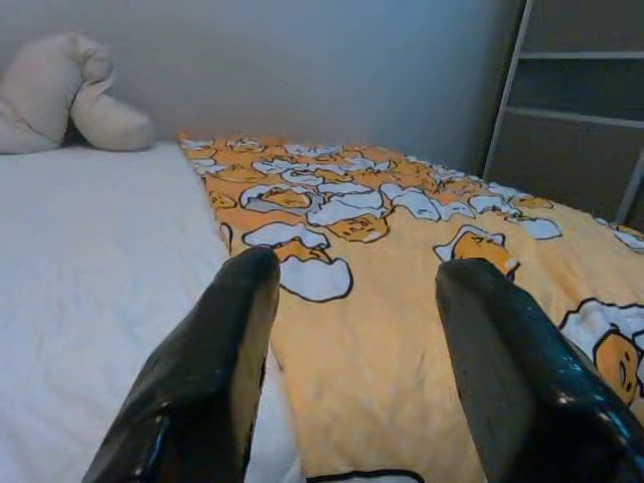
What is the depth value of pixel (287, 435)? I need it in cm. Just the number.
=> 34.7
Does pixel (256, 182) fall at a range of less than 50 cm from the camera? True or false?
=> false
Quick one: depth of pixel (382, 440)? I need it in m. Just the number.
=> 0.364
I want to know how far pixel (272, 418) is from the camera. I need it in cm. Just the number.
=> 35.2
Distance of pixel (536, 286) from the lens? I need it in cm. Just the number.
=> 57.2
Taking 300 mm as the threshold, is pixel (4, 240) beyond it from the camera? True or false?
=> true
